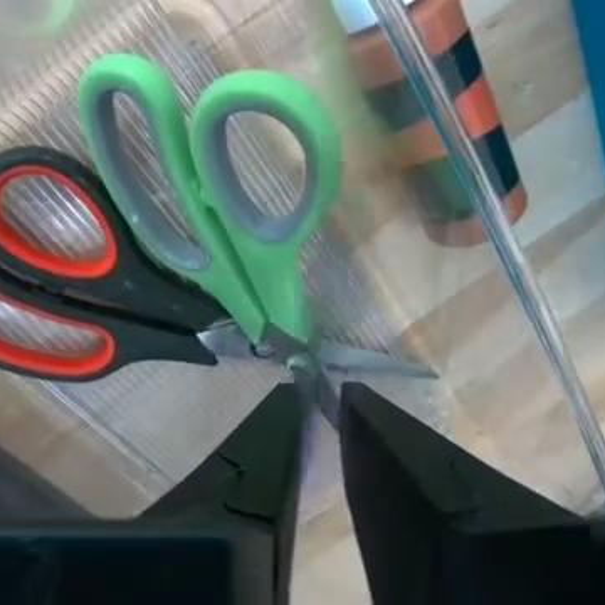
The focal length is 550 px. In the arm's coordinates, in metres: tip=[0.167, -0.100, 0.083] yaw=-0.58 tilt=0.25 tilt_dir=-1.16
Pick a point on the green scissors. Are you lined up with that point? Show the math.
Green scissors: at (242, 266)
Going straight down, the gripper lands at: (260, 274)
Gap right in the picture ~ -0.004 m
Gap up in the picture ~ 0.001 m
Picture right, in the arm's axes = (cos(yaw), sin(yaw)) = (cos(-0.58), sin(-0.58)) = (0.836, -0.548)
Picture up, in the arm's axes = (-sin(yaw), cos(yaw)) = (0.548, 0.836)
Move = gap right * picture right + gap up * picture up = -0.004 * (0.836, -0.548) + 0.001 * (0.548, 0.836) = (-0.003, 0.003) m
Target = tip + move = (0.167, -0.100) + (-0.003, 0.003) = (0.164, -0.097) m
Distance to move = sqrt((-0.003)**2 + 0.003**2) = 0.004 m
Lined up (within 0.02 m)? 0.004 < 0.02, so yes
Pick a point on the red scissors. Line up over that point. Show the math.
Red scissors: at (93, 313)
Going straight down, the gripper lands at: (260, 274)
Gap right in the picture ~ -0.053 m
Gap up in the picture ~ -0.017 m
Picture right, in the arm's axes = (cos(yaw), sin(yaw)) = (cos(-0.58), sin(-0.58)) = (0.836, -0.548)
Picture up, in the arm's axes = (-sin(yaw), cos(yaw)) = (0.548, 0.836)
Move = gap right * picture right + gap up * picture up = -0.053 * (0.836, -0.548) + (-0.017) * (0.548, 0.836) = (-0.054, 0.015) m
Target = tip + move = (0.167, -0.100) + (-0.054, 0.015) = (0.113, -0.085) m
Distance to move = sqrt((-0.054)**2 + 0.015**2) = 0.056 m
Lined up before the move (within 0.02 m)? 0.056 >= 0.02, so no
